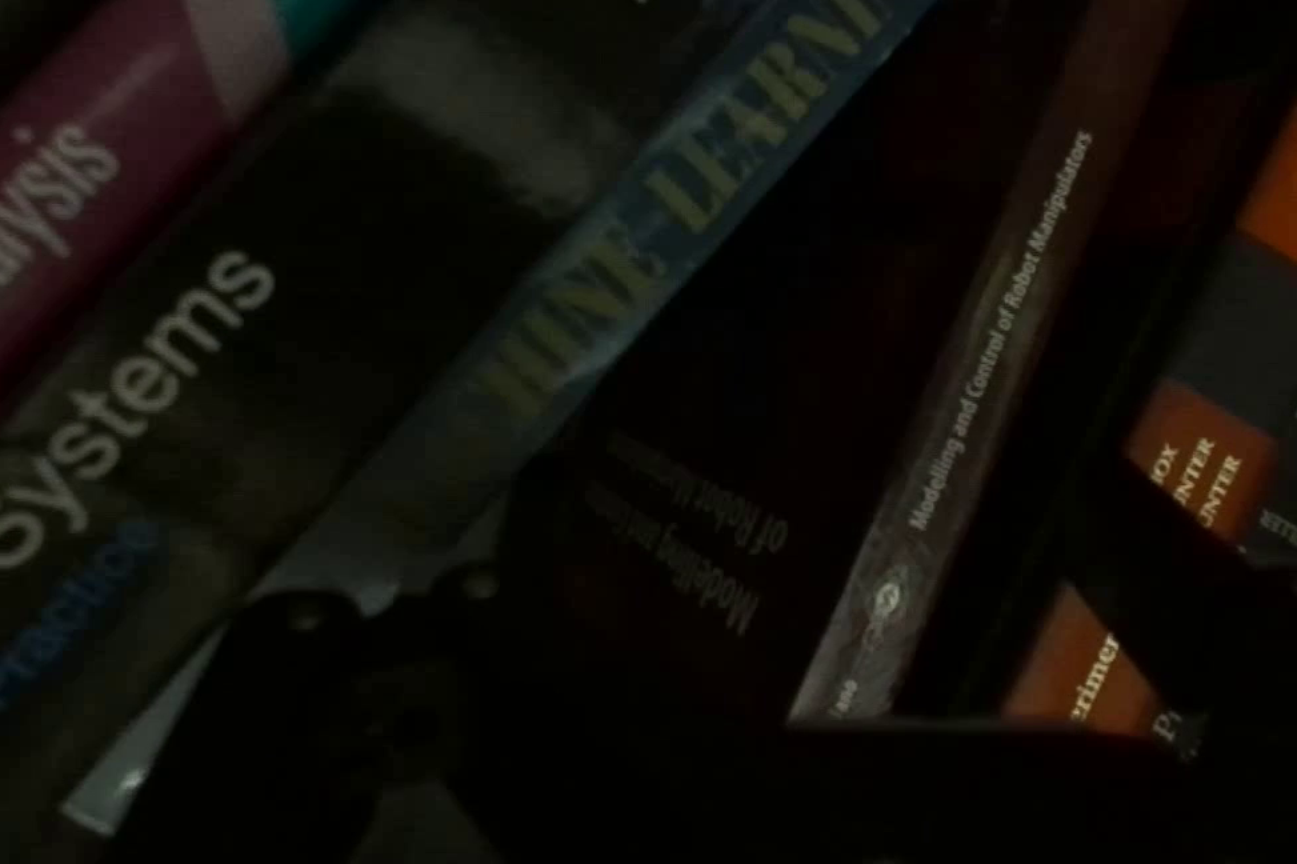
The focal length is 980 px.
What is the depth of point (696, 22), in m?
0.13
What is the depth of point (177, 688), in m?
0.12
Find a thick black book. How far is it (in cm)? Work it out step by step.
Position in the image: (487, 195)
Edge pixels: (206, 193), (492, 471)
Apparent span = sqrt((492 - 206)^2 + (471 - 193)^2) = 399 px
Actual span ≈ 5.4 cm
Depth = focal length * actual span / apparent span = 980 * 5.4 / 399 = 13.3 cm
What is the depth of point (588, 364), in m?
0.14
